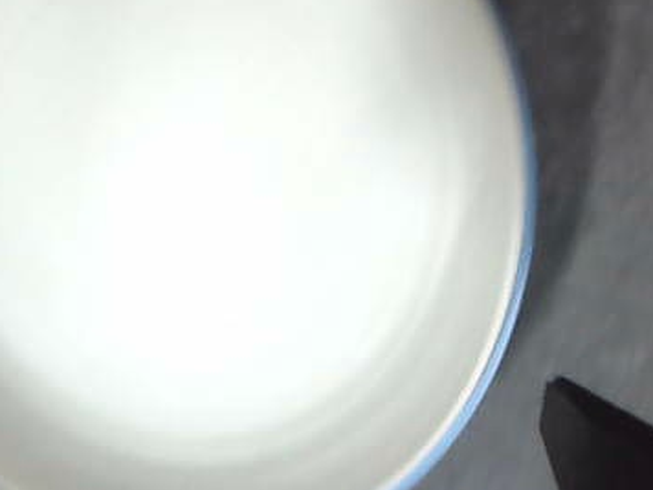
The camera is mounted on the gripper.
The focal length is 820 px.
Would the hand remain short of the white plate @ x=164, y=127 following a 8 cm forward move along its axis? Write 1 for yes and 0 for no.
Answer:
1
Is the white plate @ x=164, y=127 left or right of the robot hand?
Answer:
left
